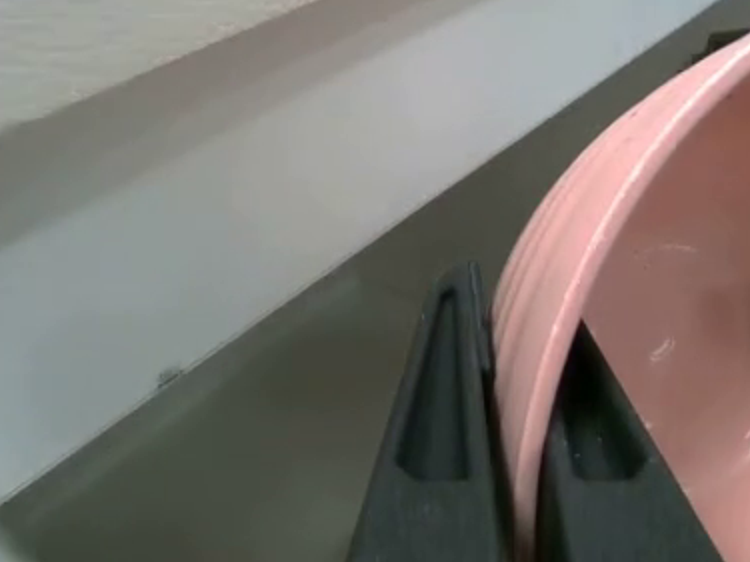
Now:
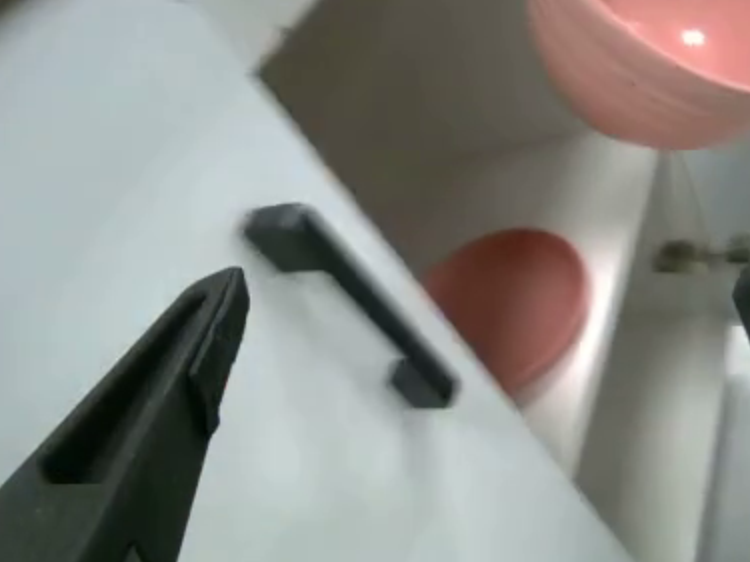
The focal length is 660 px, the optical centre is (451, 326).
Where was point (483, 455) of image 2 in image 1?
out of view
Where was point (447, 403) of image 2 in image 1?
out of view
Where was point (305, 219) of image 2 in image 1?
out of view
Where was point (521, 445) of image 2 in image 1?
out of view
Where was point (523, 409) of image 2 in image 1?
out of view
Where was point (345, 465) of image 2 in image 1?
out of view
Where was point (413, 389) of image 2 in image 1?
out of view
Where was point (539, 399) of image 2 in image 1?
out of view
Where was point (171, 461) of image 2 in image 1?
on the gripper
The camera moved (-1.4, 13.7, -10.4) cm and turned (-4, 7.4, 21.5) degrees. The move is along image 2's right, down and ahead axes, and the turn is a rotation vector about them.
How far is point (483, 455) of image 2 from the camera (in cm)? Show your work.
Same point in image 1: out of view, so can't triangulate
Estimated depth ≈ 31.5 cm
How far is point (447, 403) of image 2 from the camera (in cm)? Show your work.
Same point in image 1: out of view, so can't triangulate
Estimated depth ≈ 26.4 cm
